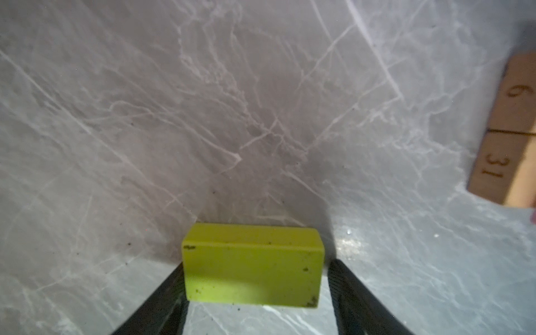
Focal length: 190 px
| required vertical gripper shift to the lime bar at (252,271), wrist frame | 1.3 cm up |
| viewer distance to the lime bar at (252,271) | 8.1 cm |
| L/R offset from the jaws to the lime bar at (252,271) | 0.3 cm left |
